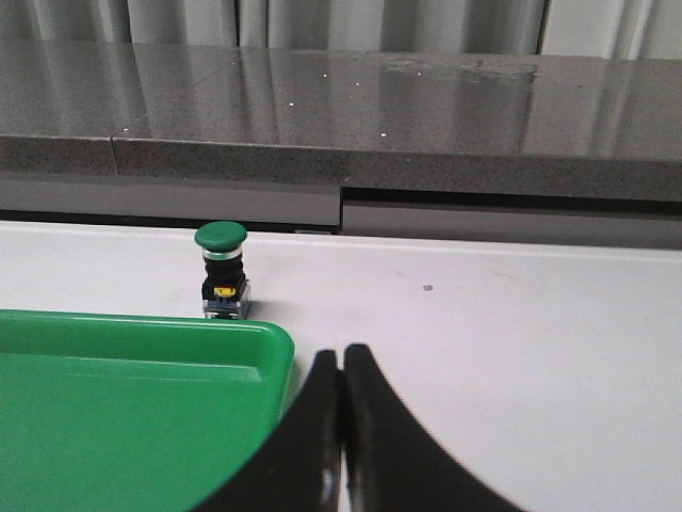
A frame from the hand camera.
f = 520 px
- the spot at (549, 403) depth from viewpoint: 13.8 inches.
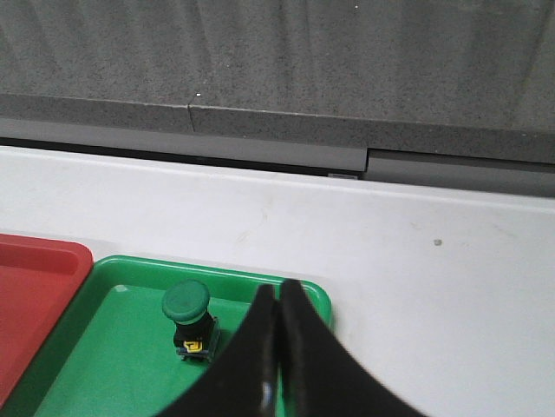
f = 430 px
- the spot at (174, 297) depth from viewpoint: 13.6 inches.
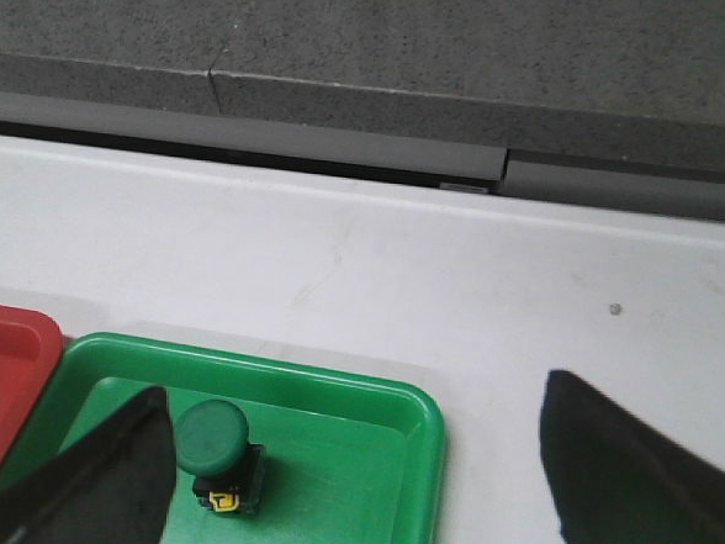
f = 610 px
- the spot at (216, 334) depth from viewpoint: 16.7 inches.
